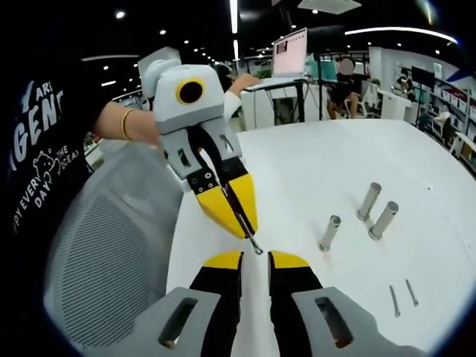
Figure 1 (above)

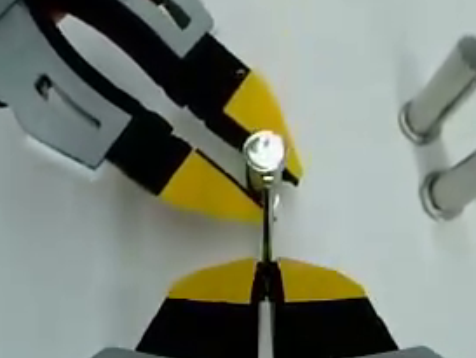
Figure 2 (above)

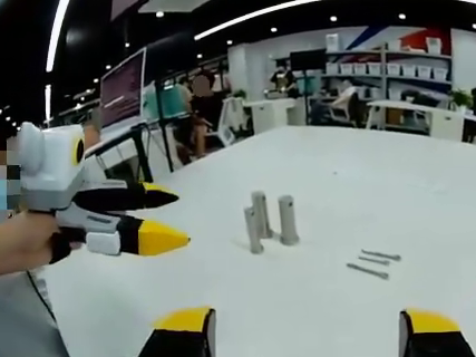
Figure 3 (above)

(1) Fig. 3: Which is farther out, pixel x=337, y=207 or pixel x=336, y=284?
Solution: pixel x=337, y=207
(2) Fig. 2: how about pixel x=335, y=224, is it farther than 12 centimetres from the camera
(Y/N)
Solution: Y
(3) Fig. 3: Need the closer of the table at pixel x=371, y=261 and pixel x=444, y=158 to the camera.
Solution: the table at pixel x=371, y=261
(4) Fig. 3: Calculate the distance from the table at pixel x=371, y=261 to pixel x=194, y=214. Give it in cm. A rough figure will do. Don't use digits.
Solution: thirty-one centimetres
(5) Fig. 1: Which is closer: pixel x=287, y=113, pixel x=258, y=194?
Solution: pixel x=258, y=194
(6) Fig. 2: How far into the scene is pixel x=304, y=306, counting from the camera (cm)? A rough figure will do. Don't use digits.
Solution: nine centimetres
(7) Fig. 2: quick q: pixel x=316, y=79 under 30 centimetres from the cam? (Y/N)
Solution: Y
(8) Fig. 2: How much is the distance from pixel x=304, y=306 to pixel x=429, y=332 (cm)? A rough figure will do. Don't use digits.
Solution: eleven centimetres
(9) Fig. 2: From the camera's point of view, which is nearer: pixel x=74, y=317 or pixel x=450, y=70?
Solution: pixel x=450, y=70
